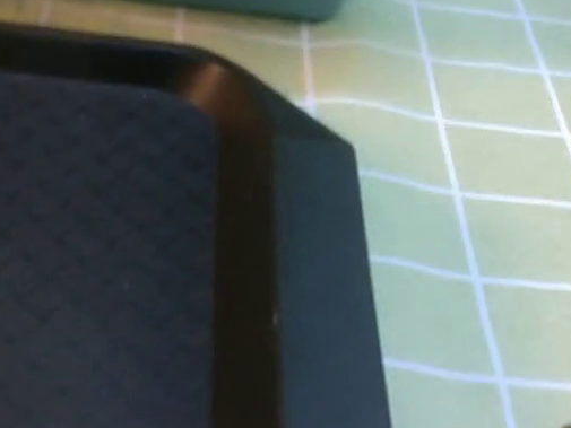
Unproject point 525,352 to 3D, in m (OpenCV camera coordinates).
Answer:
(0.071, 0.041, 0.301)

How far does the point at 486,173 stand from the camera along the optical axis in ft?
1.19

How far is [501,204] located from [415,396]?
94mm

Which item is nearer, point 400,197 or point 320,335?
point 320,335

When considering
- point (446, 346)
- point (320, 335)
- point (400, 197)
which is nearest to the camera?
point (320, 335)

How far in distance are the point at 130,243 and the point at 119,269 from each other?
0.035 ft

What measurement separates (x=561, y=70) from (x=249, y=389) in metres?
0.23

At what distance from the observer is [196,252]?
0.30 m

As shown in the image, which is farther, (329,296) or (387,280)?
(387,280)

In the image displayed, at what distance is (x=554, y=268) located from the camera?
330mm

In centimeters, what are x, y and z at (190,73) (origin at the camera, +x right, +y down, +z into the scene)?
(-3.3, -4.9, 35.8)

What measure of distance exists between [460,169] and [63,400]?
0.552ft

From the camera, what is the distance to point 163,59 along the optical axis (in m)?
0.36

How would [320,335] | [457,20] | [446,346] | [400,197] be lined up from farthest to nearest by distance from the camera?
[457,20], [400,197], [446,346], [320,335]

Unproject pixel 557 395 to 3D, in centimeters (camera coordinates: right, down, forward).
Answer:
(7.8, 5.2, 29.0)

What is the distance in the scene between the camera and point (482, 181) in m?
0.36

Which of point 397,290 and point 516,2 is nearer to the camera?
point 397,290

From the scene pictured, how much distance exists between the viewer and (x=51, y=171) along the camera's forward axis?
1.045 ft

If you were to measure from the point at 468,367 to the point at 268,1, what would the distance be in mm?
178

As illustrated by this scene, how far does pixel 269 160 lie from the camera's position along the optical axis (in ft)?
1.01

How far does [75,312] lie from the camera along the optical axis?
0.911 feet

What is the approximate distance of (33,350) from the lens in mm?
267

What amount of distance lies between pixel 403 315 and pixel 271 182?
2.21 inches
